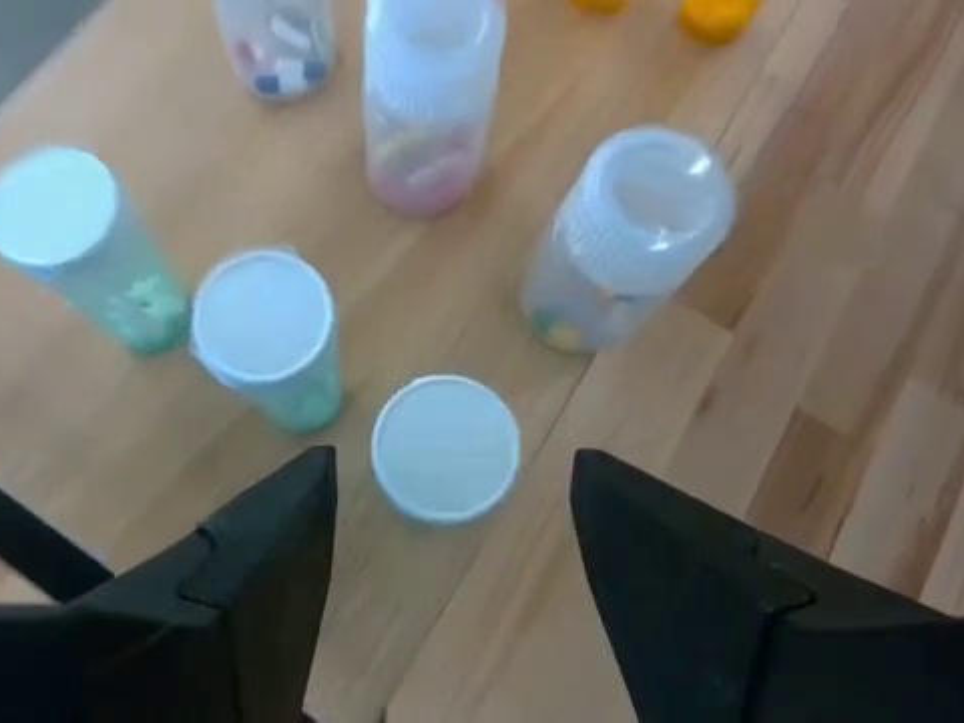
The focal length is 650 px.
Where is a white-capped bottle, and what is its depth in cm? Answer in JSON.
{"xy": [432, 39], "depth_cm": 14.3}
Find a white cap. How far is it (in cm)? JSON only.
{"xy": [446, 432], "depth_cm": 11.7}
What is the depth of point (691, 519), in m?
0.08
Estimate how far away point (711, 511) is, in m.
0.08
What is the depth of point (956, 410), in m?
0.34
